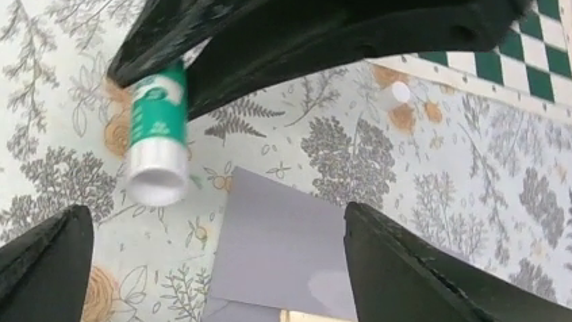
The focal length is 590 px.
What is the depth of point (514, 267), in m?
0.505
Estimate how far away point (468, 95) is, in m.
0.551
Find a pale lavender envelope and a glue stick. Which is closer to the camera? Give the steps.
Pale lavender envelope: at (279, 261), depth: about 40.5 cm
Glue stick: at (156, 158), depth: about 17.6 cm
Depths: 17.6 < 40.5
Closer: glue stick
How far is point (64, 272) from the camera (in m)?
0.124
